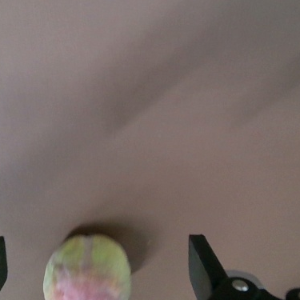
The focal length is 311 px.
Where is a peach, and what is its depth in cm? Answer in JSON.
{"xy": [88, 278], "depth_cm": 22.4}
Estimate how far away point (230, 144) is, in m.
0.261
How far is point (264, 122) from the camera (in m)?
0.254
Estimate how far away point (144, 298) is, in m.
0.327
